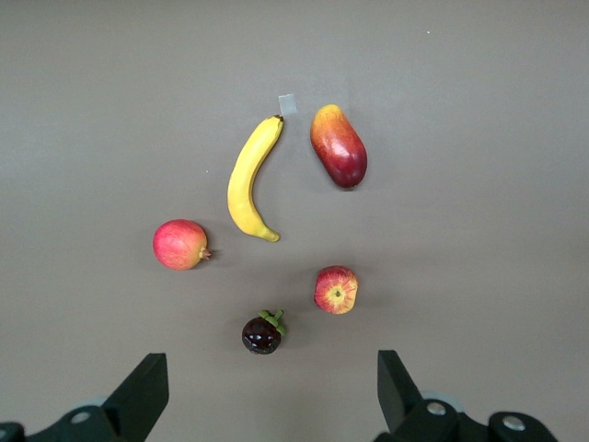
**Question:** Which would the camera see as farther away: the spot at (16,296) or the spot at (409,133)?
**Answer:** The spot at (16,296).

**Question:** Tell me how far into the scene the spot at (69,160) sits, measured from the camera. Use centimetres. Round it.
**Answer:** 58 centimeters from the camera.

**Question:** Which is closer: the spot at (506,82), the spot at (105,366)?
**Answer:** The spot at (506,82) is closer.

